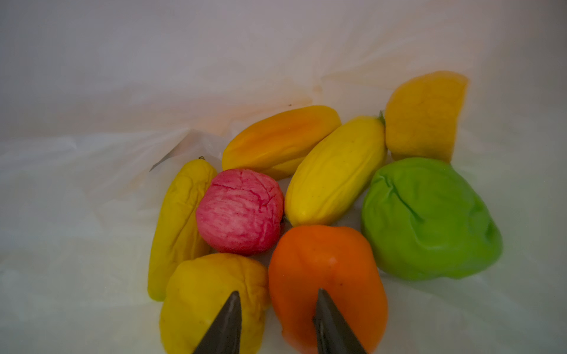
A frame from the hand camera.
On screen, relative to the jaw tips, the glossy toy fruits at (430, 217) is higher.
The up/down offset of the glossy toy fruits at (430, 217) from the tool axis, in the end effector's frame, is 1.0 in up.
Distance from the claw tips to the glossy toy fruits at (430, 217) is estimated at 3.7 in.
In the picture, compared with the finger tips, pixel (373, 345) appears lower.
